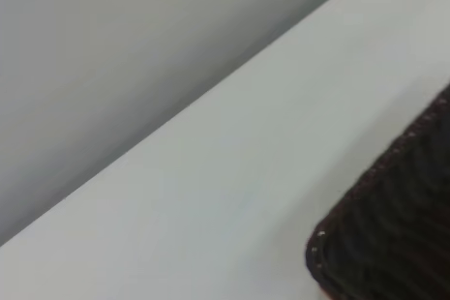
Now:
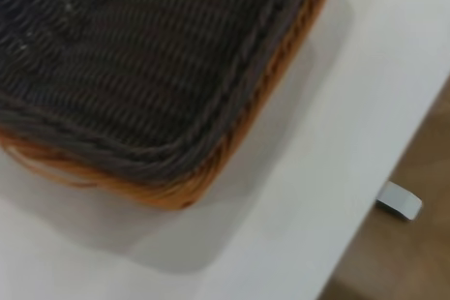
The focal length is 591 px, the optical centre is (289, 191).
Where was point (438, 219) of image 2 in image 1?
out of view
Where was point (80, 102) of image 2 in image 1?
[406, 280]
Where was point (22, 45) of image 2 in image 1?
[373, 231]
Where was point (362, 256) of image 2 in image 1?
out of view
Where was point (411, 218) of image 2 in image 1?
out of view
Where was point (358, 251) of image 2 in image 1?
out of view
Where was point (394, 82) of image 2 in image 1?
out of view
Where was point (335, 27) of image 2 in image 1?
out of view
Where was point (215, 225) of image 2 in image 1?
out of view
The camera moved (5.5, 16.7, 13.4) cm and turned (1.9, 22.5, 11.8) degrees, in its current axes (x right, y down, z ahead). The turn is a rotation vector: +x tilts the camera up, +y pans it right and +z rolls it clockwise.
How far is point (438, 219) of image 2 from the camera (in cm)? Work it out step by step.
In image 1: out of view, so can't triangulate
Estimated depth ≈ 130.9 cm
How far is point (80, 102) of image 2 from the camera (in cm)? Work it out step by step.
In image 1: (406, 280)
Lens distortion: small
Corrected for the turn = (406, 280) rotated by (-1.9, -22.5, -11.8) degrees = (191, 298)
Shift in y = 298 − 102 = 196 px
Pixels from centre = 298 − 191 = 107 px
Depth = (focal length × move down − pixels from centre × move ahead) / shift = (591 × 16.7 − 107 × 13.4) / 196 = (9869.7 − 1433.8) / 196 = 8435.9 / 196 = 43.0 cm
